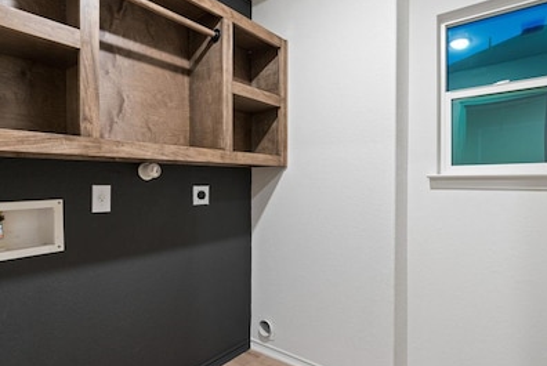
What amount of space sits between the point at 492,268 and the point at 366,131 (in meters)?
0.91

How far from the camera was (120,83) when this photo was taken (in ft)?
5.13

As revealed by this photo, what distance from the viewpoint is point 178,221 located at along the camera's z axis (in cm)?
186

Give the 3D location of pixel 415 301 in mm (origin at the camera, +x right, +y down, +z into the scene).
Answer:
(789, 657, 1842)

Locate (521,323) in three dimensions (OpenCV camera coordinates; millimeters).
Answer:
(1162, 657, 1548)

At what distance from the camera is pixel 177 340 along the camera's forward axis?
1.85 m

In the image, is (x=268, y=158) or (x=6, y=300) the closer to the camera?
(x=6, y=300)

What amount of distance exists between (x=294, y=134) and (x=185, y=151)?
2.64 ft

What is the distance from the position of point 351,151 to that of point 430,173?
17.2 inches

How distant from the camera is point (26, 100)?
4.26 feet

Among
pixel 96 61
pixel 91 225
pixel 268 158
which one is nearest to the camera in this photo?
pixel 96 61

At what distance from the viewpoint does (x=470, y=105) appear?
1.74m

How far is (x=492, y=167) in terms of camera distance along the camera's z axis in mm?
1650

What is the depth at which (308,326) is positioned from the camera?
203 cm

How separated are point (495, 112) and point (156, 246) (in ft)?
6.18

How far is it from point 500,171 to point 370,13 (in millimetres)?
1048

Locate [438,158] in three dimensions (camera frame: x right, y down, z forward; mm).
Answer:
(901, -139, 1793)

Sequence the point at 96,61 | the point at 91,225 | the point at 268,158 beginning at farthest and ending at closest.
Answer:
1. the point at 268,158
2. the point at 91,225
3. the point at 96,61

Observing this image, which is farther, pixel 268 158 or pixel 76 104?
pixel 268 158

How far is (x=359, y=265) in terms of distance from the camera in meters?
1.81

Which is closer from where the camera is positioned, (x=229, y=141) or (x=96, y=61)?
(x=96, y=61)

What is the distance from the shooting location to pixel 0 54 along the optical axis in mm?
1242

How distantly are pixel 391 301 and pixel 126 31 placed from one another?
6.16 ft
